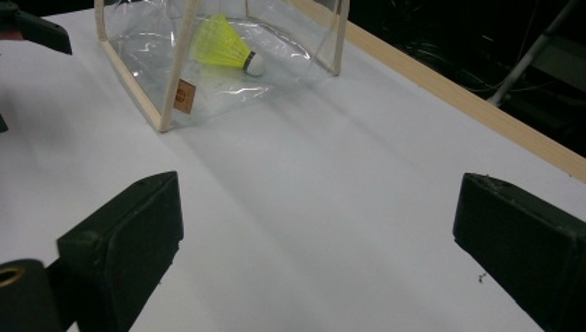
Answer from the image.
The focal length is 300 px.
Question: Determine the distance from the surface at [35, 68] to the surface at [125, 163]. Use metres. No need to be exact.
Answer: Best guess: 0.20 m.

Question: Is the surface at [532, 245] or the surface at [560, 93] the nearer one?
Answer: Closer: the surface at [532, 245]

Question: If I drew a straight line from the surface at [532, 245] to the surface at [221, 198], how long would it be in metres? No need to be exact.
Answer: Looks like 0.23 m.

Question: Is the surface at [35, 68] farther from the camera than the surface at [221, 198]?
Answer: Yes.

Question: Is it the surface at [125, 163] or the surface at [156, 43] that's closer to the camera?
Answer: Looks like the surface at [125, 163].

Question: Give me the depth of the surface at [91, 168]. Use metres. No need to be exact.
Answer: I'd say 0.27 m.

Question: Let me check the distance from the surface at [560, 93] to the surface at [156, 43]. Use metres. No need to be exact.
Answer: It comes to 1.97 m.

